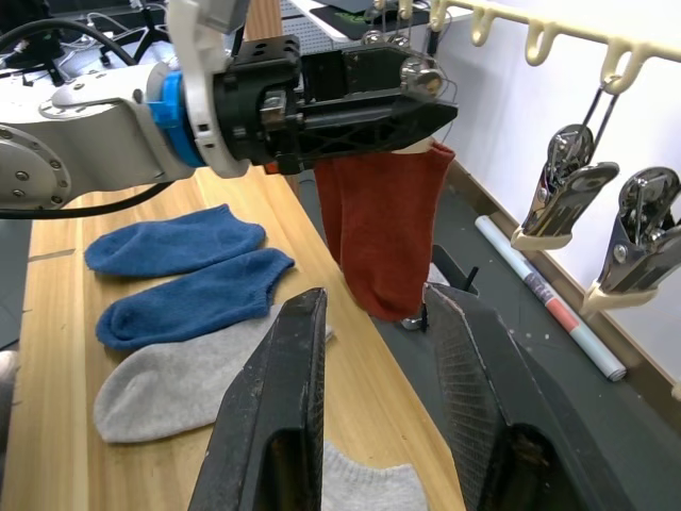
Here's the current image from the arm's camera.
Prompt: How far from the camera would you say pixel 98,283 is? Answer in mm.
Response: 417 mm

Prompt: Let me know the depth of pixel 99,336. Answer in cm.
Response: 36 cm

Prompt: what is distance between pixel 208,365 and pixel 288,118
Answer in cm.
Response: 24 cm

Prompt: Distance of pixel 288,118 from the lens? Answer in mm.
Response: 193 mm

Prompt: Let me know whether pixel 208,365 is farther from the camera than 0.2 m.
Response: Yes

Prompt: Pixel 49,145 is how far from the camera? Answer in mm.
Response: 204 mm

